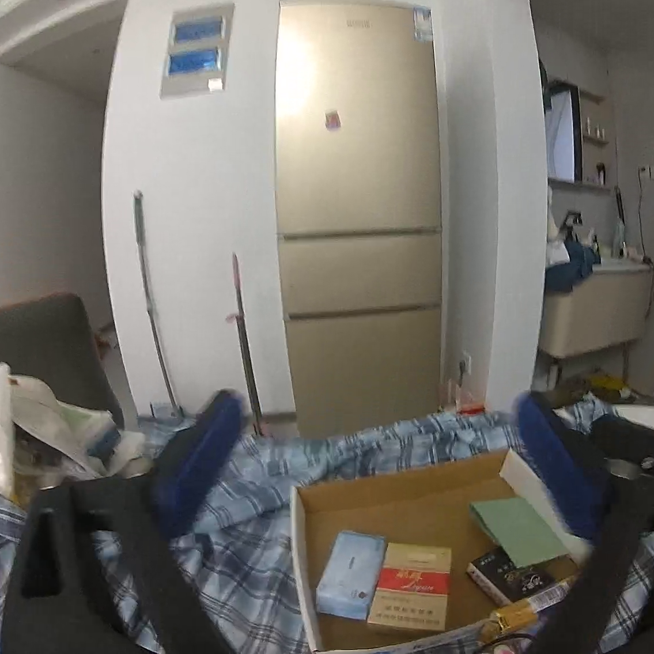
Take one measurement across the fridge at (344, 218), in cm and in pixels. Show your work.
Real size ≈ 51.1 cm
Endpoints: (277, 219), (440, 217)
Size in pixels = sqrt((440 - 277)^2 + (219 - 217)^2) = 163 px
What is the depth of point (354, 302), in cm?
111.8
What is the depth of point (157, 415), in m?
1.532
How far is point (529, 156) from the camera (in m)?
1.220
